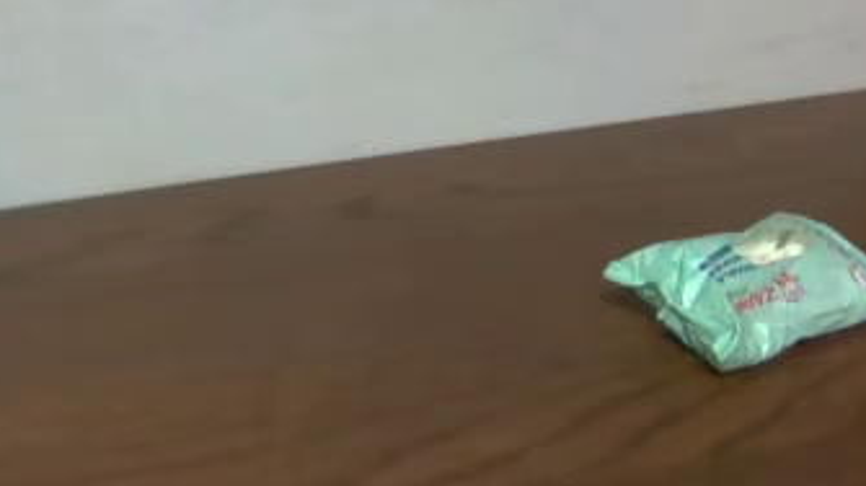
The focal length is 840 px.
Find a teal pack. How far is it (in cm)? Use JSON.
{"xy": [750, 290], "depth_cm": 38.8}
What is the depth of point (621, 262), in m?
0.420
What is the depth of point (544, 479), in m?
0.335
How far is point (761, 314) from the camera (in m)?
0.384
